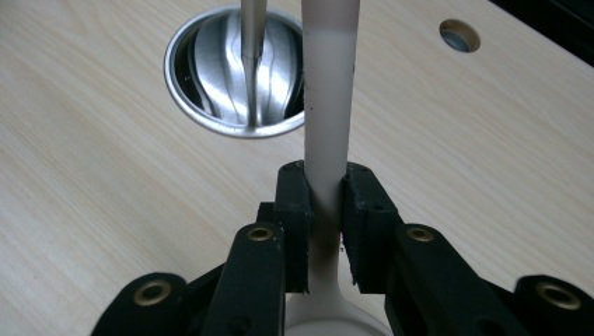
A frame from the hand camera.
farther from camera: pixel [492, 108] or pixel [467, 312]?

pixel [492, 108]

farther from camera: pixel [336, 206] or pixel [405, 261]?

pixel [336, 206]

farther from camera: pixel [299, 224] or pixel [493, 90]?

pixel [493, 90]

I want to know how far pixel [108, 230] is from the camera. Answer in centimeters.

20.6

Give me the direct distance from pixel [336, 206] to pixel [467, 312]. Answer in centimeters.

4.8

